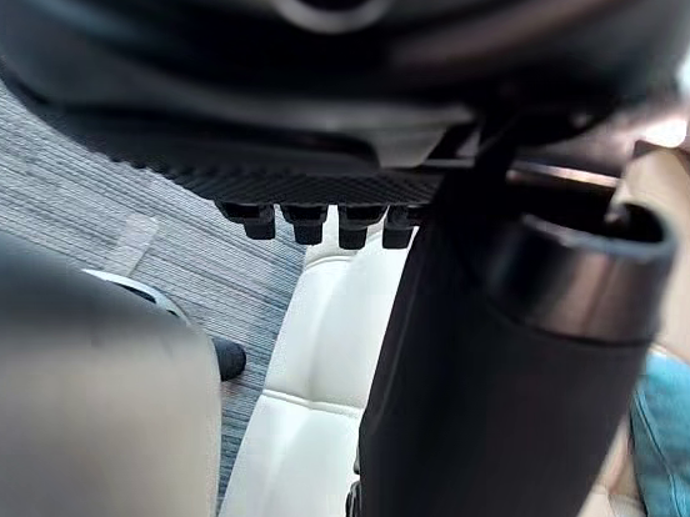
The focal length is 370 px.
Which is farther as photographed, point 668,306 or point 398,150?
point 668,306

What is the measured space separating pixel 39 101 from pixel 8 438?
0.109 meters

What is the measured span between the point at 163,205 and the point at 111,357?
53.5 cm

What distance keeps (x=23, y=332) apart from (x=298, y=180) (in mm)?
119

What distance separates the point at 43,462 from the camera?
112 millimetres

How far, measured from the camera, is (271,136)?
5.6cm

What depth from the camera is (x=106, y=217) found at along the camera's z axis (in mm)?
581

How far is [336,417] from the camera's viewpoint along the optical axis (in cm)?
35.5

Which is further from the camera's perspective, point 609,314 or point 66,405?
point 66,405

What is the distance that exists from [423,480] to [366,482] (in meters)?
0.016

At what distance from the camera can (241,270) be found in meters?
0.661

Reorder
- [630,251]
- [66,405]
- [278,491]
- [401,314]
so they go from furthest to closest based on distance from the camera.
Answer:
1. [278,491]
2. [66,405]
3. [401,314]
4. [630,251]

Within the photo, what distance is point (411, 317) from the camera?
6.2cm

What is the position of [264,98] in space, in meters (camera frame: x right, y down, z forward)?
(-0.011, -0.021, 0.051)

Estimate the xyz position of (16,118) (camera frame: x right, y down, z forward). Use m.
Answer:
(-0.478, -0.204, 0.555)

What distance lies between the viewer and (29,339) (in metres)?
0.122

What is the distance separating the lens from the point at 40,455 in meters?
0.112

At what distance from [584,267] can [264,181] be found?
2.03 inches

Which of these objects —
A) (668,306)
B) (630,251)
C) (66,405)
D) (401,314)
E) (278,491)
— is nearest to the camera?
(630,251)

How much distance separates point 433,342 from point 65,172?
2.245 feet

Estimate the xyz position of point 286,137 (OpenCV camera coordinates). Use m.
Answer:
(-0.008, -0.017, 0.056)

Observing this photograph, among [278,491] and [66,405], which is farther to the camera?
[278,491]

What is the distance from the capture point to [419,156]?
2.24 inches
